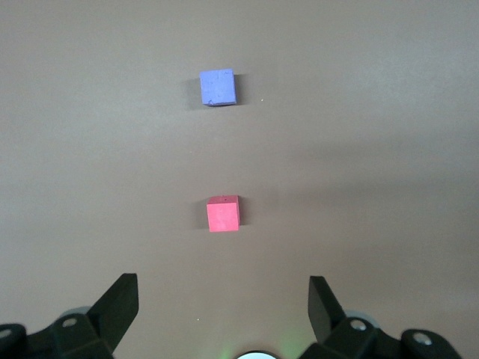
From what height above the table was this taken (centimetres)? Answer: 61.6cm.
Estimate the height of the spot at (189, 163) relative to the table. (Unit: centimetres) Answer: 0.0cm.
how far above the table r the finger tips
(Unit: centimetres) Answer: 46.8cm.
